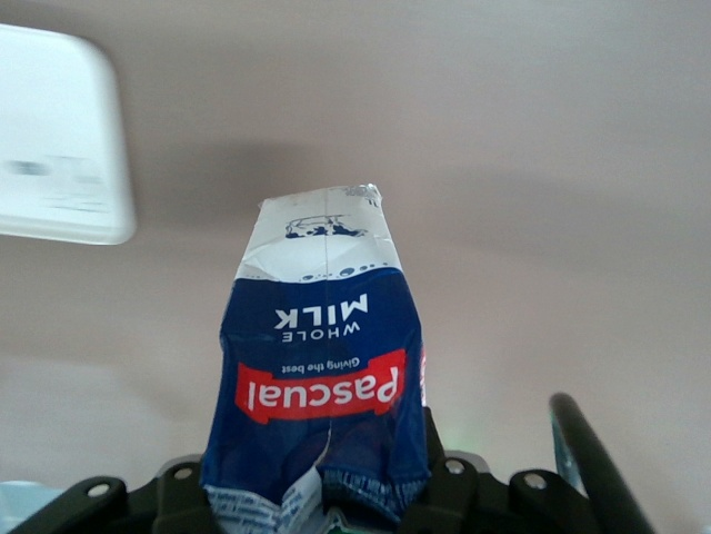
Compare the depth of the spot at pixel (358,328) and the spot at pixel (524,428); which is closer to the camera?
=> The spot at pixel (358,328).
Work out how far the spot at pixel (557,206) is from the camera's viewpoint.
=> 47.8 cm.
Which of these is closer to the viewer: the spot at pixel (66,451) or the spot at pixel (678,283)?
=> The spot at pixel (678,283).
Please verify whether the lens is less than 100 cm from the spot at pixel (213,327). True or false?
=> True.
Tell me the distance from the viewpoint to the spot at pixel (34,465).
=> 75.1 cm.
